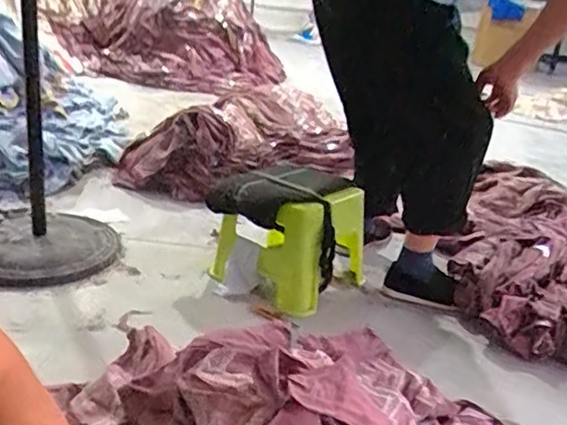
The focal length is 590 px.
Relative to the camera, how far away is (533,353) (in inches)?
51.07

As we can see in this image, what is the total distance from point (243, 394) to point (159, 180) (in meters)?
1.45

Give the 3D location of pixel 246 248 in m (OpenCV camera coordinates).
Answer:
(-0.090, 0.088, 1.449)

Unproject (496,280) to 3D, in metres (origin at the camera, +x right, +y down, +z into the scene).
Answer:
(0.503, 0.160, 1.398)

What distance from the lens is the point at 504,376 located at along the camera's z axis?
1242 millimetres

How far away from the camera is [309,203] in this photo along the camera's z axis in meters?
1.34

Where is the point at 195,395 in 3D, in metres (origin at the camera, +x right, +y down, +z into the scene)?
(-0.092, 0.191, 0.618)

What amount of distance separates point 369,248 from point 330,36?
0.62 meters

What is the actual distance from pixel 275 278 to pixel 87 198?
833 mm

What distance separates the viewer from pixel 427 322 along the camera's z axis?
1414mm

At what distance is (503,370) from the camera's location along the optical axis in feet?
4.09

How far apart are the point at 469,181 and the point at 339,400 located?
0.94 meters

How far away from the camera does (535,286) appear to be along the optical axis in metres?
1.38

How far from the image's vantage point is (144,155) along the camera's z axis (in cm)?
200.8

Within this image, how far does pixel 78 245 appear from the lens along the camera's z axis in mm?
1537

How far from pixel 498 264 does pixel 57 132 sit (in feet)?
5.01

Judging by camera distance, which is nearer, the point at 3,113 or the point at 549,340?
the point at 549,340

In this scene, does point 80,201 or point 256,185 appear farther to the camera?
point 80,201

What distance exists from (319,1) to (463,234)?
0.79 metres

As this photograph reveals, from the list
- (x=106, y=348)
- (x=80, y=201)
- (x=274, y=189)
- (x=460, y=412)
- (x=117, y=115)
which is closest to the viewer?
(x=460, y=412)

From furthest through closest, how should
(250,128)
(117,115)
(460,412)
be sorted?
(117,115), (250,128), (460,412)

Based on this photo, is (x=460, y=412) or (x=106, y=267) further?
(x=106, y=267)

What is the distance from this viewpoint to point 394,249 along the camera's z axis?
162.2 centimetres
